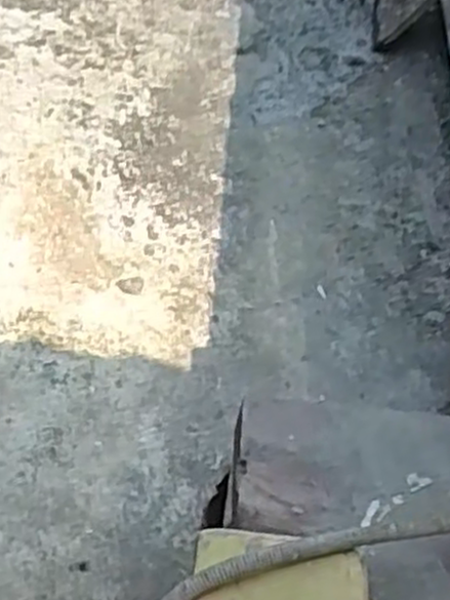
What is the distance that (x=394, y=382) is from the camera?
1.35m

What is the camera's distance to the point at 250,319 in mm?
1394

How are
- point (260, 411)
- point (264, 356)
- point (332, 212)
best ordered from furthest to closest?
point (332, 212)
point (264, 356)
point (260, 411)

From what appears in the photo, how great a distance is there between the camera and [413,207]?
1568 mm

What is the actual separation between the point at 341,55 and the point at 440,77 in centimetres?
21.2

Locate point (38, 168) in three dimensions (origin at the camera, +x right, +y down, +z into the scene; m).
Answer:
(-0.347, -0.241, 1.525)

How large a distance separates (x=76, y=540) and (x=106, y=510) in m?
0.06

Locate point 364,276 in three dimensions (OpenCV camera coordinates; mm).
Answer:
(247, -39, 1470)

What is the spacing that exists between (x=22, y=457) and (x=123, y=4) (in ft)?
3.43

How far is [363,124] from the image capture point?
1662 millimetres

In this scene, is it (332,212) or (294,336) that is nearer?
(294,336)

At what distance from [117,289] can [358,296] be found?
420 millimetres

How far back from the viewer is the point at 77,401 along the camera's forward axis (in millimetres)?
1281

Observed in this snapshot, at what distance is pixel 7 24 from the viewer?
173.6 centimetres

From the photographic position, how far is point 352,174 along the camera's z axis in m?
1.59

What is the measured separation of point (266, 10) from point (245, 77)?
0.677 feet

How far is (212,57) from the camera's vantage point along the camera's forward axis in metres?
1.74

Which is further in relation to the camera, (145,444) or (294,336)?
(294,336)

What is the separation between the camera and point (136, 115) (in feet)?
5.30

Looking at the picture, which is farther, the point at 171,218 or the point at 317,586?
the point at 171,218

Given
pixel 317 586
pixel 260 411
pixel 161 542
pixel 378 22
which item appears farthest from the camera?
pixel 378 22

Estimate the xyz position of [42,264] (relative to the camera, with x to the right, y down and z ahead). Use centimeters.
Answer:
(-31.5, -6.0, 140.1)

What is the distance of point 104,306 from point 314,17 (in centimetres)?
89.1
